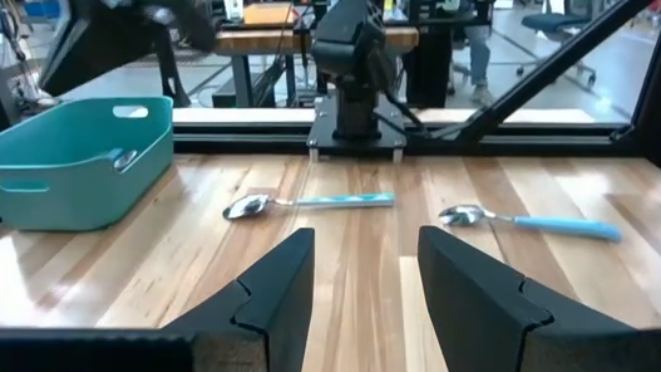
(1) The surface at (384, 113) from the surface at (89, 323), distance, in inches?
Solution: 16.9
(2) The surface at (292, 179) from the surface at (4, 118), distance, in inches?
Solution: 129.9
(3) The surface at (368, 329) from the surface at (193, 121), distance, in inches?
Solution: 17.4
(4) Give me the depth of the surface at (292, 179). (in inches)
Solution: 18.9
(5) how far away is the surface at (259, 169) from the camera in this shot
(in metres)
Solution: 0.506
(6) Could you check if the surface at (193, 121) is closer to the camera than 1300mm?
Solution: Yes.
